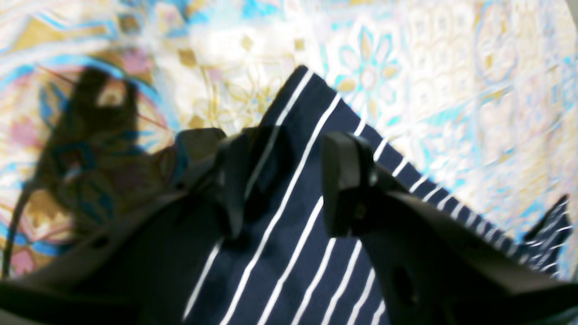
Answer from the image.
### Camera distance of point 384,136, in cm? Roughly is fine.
around 19 cm

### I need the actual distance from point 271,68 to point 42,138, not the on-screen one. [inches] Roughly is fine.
around 4 in

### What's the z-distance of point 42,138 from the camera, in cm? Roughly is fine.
around 10 cm

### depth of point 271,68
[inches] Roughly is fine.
around 6 in

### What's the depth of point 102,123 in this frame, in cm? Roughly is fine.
around 11 cm

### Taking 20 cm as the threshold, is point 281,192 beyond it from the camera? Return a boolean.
false

